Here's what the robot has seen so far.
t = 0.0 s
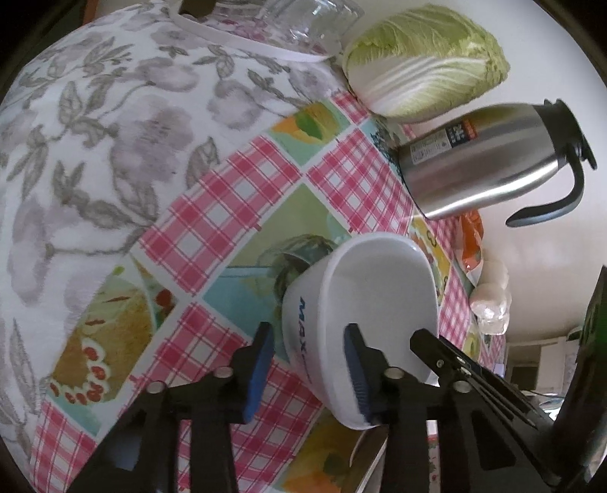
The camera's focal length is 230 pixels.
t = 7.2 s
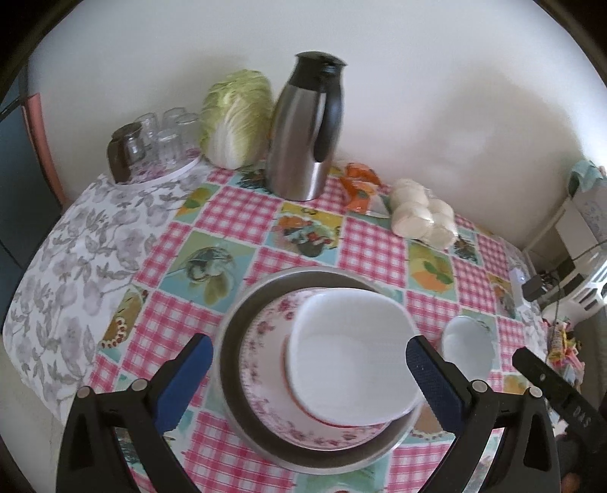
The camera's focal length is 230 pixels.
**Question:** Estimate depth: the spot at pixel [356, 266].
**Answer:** 36.3 centimetres.

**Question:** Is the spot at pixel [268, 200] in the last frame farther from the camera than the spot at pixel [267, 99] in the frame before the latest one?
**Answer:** Yes.

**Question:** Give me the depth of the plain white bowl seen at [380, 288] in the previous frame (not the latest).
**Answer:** 16.7 centimetres.

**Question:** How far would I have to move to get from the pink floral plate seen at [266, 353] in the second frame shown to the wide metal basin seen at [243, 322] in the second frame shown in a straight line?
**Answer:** 3.9 centimetres.

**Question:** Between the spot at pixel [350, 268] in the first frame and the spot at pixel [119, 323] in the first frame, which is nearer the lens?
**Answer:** The spot at pixel [119, 323] in the first frame.

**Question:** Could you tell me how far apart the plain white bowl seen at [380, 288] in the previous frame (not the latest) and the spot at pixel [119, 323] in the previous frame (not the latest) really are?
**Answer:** 17.3 centimetres.

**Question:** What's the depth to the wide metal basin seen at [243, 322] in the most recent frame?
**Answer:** 22.3 centimetres.

